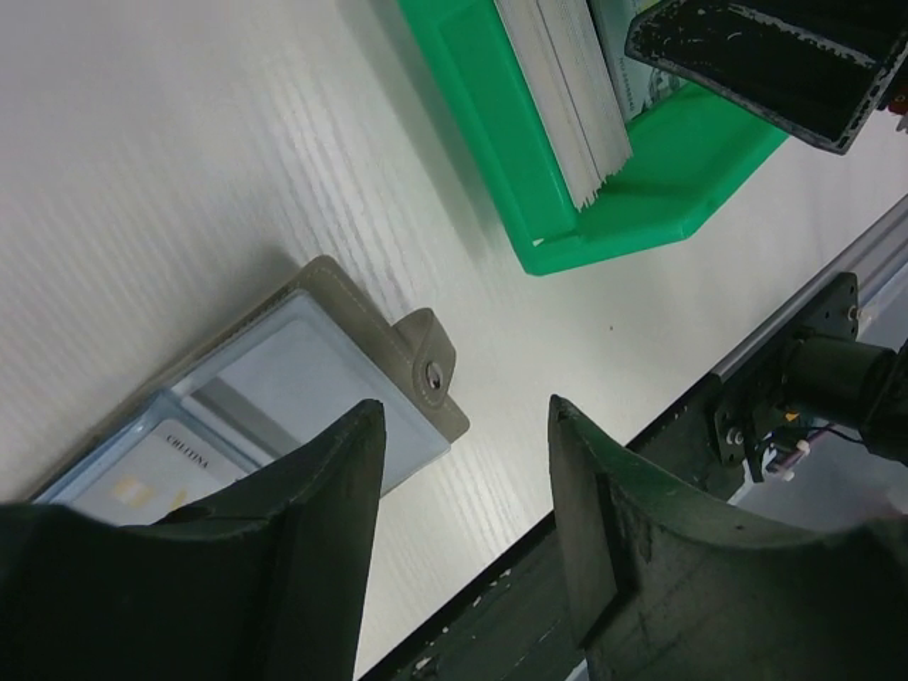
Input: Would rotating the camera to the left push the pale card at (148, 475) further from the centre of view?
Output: no
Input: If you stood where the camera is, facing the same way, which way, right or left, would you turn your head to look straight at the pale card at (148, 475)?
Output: left
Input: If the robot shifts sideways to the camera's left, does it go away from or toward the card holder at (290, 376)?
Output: toward
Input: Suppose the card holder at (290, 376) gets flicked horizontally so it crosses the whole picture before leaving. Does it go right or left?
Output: right
